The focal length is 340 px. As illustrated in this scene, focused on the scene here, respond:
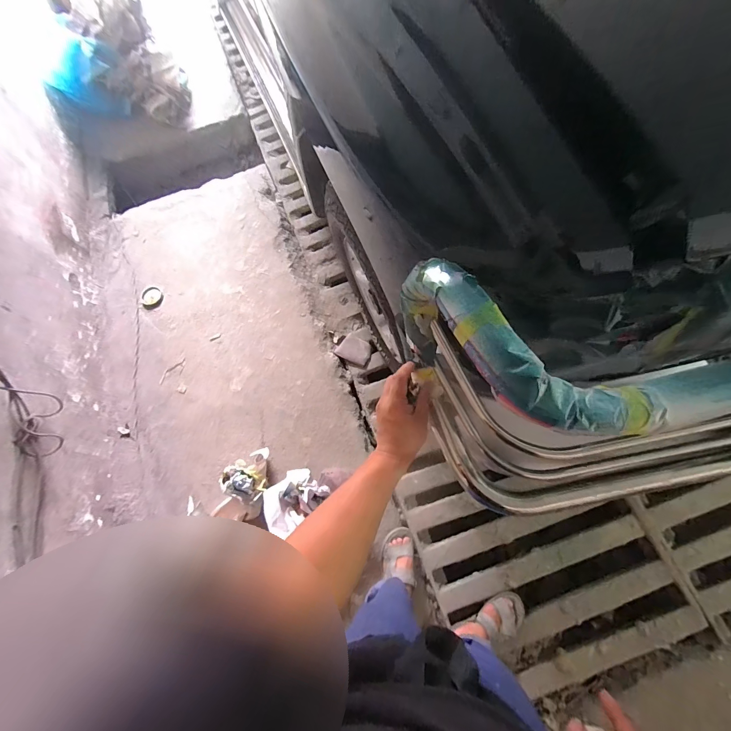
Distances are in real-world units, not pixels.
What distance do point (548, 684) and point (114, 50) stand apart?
337.7cm

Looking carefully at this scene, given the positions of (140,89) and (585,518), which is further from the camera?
(140,89)

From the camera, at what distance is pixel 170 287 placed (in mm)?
1539

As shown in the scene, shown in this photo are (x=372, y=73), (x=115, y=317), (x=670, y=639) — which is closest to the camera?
(x=372, y=73)

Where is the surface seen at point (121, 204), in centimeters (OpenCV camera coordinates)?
(-139.9, -92.2, 192.3)

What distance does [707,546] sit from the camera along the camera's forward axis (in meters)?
1.11

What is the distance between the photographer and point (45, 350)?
1.16 meters

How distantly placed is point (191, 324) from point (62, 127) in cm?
157.9

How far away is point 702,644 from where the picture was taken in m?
1.03

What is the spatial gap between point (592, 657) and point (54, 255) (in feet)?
7.91

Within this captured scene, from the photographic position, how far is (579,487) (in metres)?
0.47

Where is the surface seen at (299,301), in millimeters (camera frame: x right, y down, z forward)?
(-295, -287, 1512)

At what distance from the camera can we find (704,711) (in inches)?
38.56

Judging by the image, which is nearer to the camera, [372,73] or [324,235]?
[372,73]

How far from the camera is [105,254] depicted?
1.64m

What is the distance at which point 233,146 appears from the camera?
212.7 cm

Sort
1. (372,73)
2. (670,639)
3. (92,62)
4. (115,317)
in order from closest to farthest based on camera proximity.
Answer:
(372,73) → (670,639) → (115,317) → (92,62)

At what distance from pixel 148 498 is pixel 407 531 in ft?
3.10

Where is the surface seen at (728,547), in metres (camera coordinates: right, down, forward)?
(1.187, 0.596, 1.100)

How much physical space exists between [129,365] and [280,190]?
1.15 m

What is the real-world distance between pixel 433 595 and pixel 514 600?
250 millimetres

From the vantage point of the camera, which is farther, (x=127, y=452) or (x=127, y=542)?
(x=127, y=452)

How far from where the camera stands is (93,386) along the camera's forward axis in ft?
4.37
